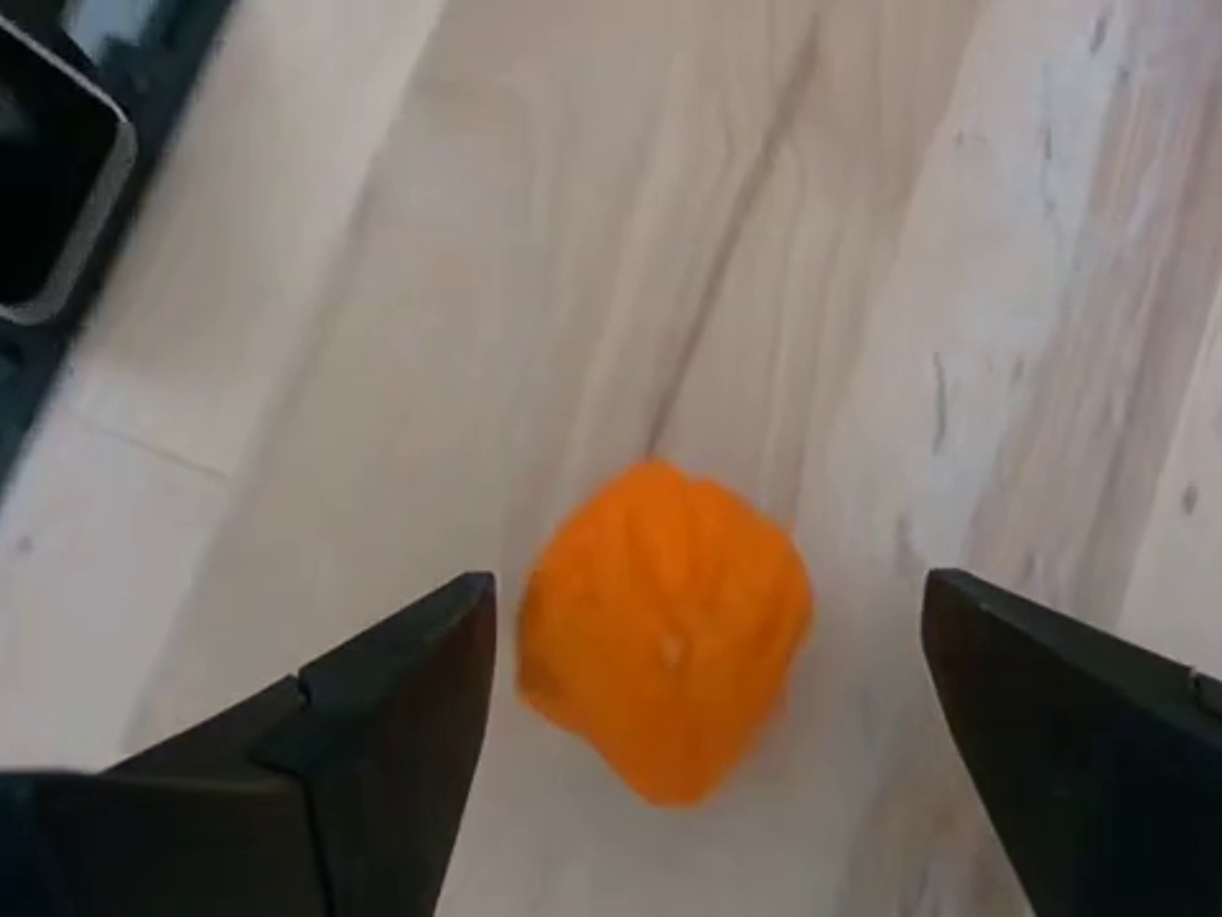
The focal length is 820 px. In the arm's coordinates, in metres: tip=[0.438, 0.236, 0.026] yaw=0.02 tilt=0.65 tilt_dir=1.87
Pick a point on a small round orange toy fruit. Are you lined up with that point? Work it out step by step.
Small round orange toy fruit: at (665, 602)
Going straight down, the gripper lands at: (706, 601)
Error right in the picture ≈ -0.003 m
Error up in the picture ≈ -0.001 m
Picture right, in the arm's axes = (cos(yaw), sin(yaw)) = (cos(0.02), sin(0.02)) = (1.000, 0.020)
Picture up, in the arm's axes = (-sin(yaw), cos(yaw)) = (-0.020, 1.000)
Move = error right * picture right + error up * picture up = -0.003 * (1.000, 0.020) + (-0.001) * (-0.020, 1.000) = (-0.003, -0.001) m
Goal = tip + move = (0.438, 0.236) + (-0.003, -0.001) = (0.435, 0.235) m
Distance to move = sqrt((-0.003)^2 + (-0.001)^2) = 0.003 m
Lined up (within 0.02 m)? 0.003 < 0.02, so yes
